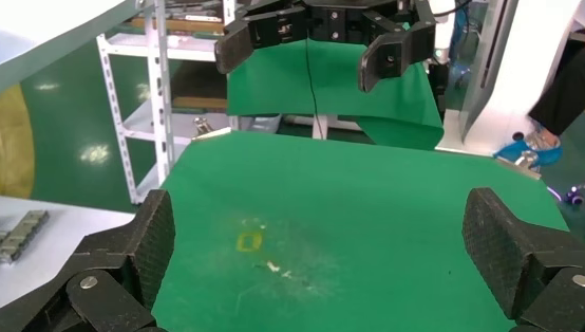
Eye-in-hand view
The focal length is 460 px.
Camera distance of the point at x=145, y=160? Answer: The camera is 2.02 m from the point at x=145, y=160.
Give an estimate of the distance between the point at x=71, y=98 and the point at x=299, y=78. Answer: Roughly 1.75 m.
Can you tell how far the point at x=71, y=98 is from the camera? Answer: Maybe 2.53 m.
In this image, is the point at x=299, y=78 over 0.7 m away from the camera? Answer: yes
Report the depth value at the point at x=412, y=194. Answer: It's roughly 0.70 m from the lens.
